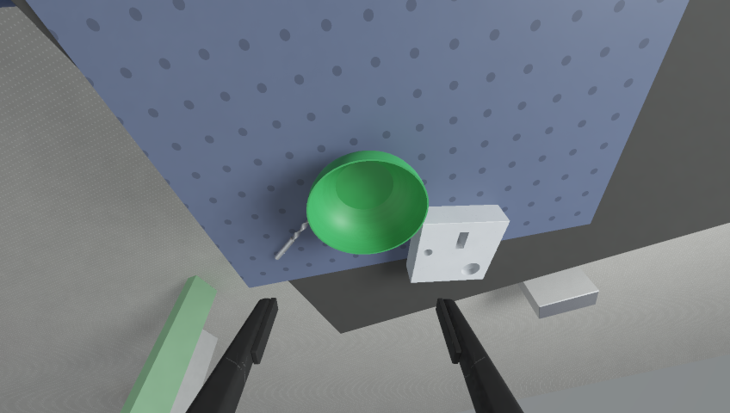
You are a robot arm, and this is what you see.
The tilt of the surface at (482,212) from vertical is 0°.
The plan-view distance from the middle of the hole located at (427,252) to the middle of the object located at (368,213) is 102 millimeters.
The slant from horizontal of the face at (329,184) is 37°.
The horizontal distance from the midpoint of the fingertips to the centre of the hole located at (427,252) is 148 millimeters.
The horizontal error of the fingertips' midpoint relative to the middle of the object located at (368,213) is 49 millimeters.
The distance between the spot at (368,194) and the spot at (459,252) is 126 millimeters.
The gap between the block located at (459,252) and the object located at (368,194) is 13 millimeters.
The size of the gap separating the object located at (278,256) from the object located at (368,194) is 17 millimeters.
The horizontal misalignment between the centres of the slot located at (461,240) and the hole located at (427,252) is 39 millimeters.
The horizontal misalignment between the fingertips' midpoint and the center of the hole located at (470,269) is 211 millimeters.
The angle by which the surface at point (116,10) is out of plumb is 90°.
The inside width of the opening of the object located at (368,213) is 105 millimeters.
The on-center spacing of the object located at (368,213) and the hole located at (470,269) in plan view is 167 millimeters.
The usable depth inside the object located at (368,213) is 41 millimeters.
